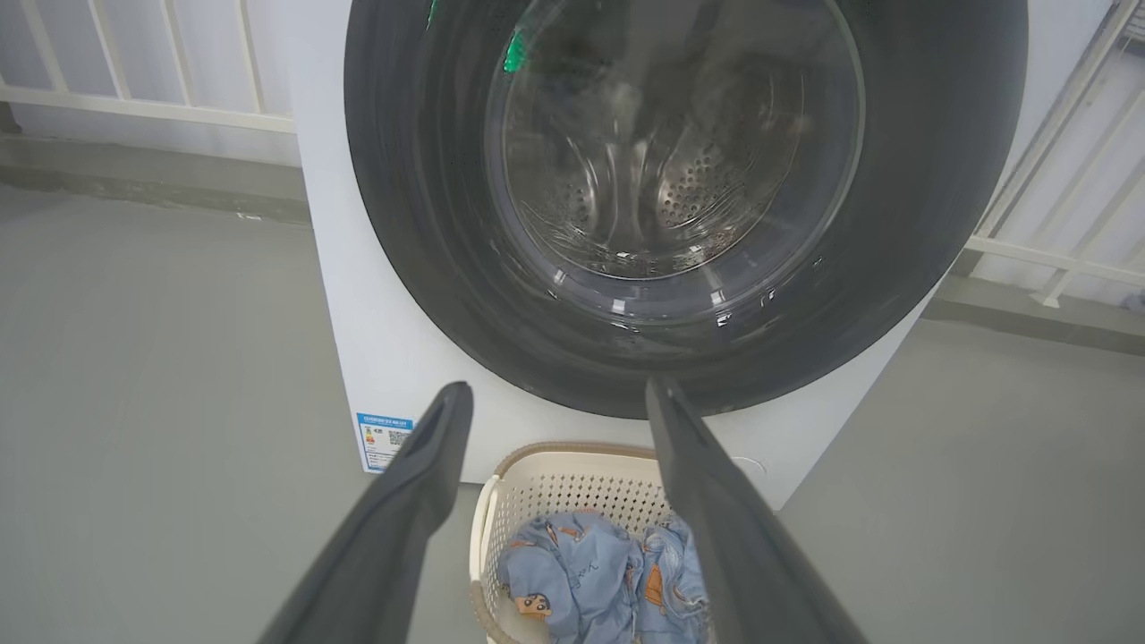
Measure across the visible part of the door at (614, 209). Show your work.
Real size ≈ 45.8 cm
Opposite edges: (367, 209), (982, 209)
Apparent size = 982 − 367 = 615 px
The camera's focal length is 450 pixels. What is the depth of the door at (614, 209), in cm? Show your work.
Distance from the camera = focal length × real size / apparent size = 450 × 45.8 / 615 = 33.5 cm
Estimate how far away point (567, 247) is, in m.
0.42
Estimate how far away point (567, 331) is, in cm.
41.2
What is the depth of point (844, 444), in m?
0.75
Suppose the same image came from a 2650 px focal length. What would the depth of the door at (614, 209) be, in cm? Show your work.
Distance from the camera = focal length × real size / apparent size = 2650 × 45.8 / 615 = 197.3 cm
